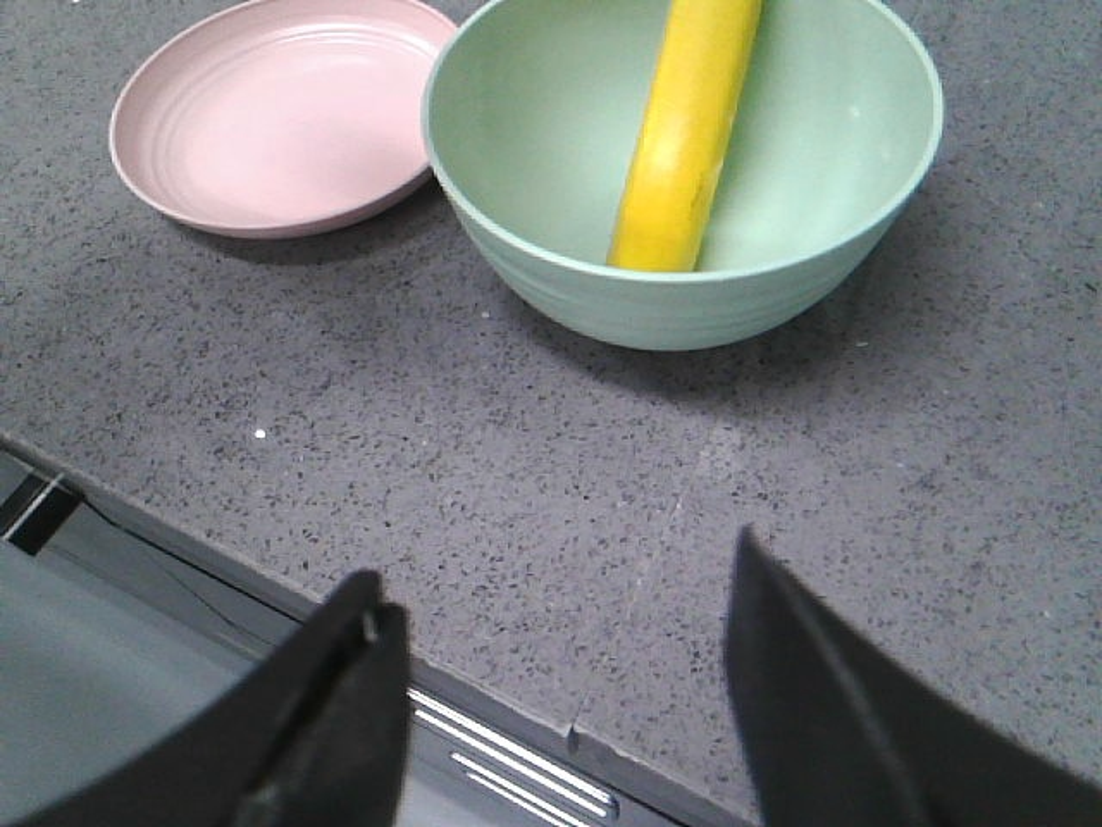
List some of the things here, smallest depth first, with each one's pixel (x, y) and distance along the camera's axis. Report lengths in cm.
1. yellow object: [701, 69], 36.1 cm
2. light green bowl: [534, 109], 40.1 cm
3. pink plate: [262, 118], 48.7 cm

